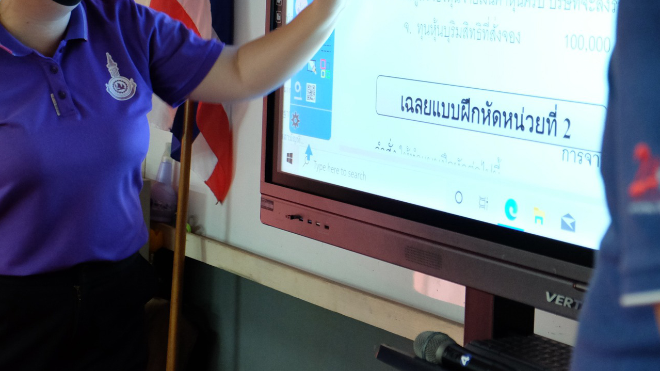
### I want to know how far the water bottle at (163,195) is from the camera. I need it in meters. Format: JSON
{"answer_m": 2.77}

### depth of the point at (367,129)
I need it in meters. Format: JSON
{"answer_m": 1.98}

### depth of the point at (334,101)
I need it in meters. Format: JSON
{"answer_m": 2.03}

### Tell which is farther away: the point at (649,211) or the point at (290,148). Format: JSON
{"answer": "point at (290,148)"}

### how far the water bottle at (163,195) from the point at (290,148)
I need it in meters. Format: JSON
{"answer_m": 0.72}

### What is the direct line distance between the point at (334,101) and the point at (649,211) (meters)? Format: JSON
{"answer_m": 0.84}

